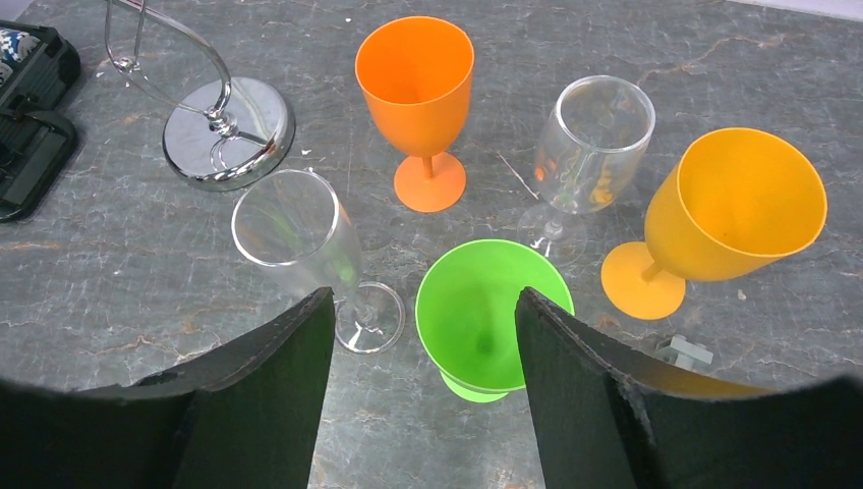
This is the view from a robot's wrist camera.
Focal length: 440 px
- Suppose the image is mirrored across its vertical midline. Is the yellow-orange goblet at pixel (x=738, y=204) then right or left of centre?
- Left
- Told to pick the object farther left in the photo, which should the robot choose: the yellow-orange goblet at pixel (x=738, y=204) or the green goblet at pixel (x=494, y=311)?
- The green goblet
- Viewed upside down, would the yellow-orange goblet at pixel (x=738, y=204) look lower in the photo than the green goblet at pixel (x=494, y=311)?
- Yes
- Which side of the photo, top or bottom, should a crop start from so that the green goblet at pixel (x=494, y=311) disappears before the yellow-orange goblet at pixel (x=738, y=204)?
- Bottom
